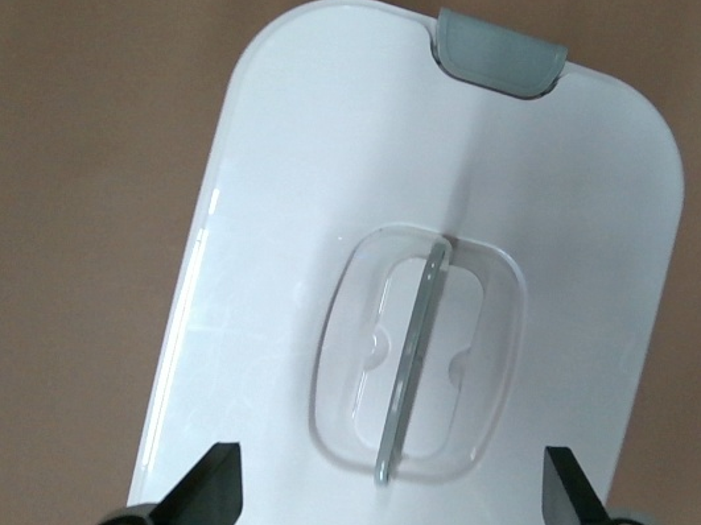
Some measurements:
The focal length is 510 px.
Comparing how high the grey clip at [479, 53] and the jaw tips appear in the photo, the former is higher.
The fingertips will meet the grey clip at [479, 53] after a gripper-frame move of 3.6 cm right, 15.7 cm up and 9.9 cm forward.
